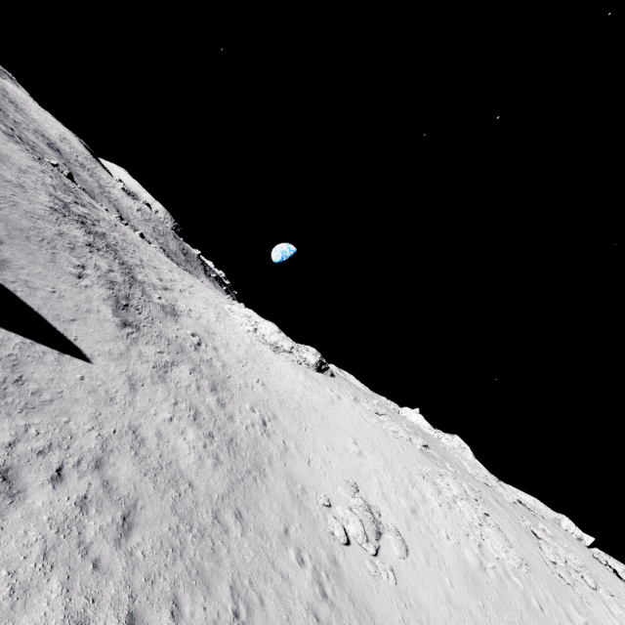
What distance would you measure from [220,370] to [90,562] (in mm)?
14305

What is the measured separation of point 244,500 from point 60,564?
21.7 ft

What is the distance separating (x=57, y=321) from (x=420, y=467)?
26635mm

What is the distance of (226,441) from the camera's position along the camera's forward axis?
14359mm

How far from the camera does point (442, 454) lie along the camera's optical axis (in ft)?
109

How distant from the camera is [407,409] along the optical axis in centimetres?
4500

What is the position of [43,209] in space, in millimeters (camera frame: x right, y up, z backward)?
(-17595, 6738, -20438)

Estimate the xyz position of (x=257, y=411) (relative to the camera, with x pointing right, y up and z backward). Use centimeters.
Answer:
(-339, -609, -1919)

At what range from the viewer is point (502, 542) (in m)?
21.2

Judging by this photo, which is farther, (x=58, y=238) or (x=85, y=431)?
(x=58, y=238)

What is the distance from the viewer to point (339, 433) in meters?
23.8

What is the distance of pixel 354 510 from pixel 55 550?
13.4 metres

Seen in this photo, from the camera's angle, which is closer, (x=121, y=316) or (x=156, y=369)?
(x=156, y=369)

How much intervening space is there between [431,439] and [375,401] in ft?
25.7

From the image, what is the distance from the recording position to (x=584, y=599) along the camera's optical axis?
22000 mm

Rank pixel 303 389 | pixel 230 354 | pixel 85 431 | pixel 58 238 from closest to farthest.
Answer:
pixel 85 431, pixel 58 238, pixel 230 354, pixel 303 389

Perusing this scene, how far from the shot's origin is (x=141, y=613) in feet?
20.9

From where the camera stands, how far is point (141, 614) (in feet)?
20.8

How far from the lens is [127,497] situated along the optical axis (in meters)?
8.45

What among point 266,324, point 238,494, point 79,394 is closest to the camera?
point 79,394

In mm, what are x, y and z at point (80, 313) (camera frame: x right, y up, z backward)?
(-10495, -66, -14141)

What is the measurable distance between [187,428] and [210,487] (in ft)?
9.77

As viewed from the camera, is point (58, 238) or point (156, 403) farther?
point (58, 238)
